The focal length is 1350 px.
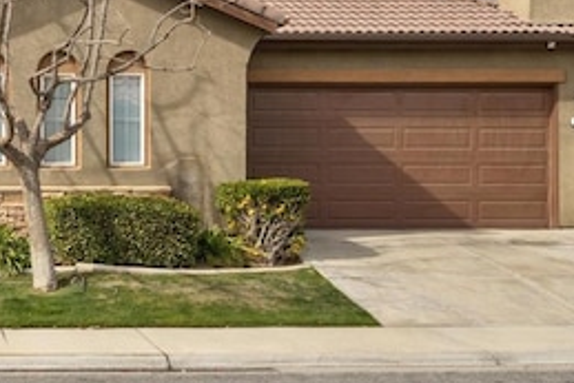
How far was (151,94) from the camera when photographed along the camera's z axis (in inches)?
755

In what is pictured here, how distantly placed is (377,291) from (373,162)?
232 inches

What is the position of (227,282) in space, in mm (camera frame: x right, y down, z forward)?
(-727, 1094, 16366)

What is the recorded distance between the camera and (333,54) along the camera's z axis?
21.8 meters

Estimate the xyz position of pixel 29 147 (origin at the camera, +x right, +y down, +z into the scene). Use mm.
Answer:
(-3006, -511, 15577)

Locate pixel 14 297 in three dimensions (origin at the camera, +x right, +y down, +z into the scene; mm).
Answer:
(-3070, 1206, 15085)

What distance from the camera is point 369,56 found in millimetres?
21955

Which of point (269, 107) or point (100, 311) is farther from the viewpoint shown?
point (269, 107)

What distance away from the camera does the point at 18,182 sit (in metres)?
18.6

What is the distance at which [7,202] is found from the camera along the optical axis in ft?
60.0

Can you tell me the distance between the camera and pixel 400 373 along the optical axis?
12673mm

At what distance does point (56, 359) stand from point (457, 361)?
382cm

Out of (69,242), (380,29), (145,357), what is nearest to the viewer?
(145,357)

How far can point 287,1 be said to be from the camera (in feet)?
75.4

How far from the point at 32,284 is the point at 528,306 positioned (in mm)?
5829

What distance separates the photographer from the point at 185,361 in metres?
12.6

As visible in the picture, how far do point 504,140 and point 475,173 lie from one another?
0.73 metres

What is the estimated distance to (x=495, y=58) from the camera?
2234 cm

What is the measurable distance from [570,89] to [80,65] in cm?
836

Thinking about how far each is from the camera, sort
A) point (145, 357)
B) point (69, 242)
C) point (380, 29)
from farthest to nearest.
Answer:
point (380, 29) > point (69, 242) > point (145, 357)

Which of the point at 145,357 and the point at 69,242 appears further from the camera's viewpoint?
the point at 69,242

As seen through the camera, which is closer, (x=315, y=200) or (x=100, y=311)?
(x=100, y=311)

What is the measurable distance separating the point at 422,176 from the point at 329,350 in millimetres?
9427
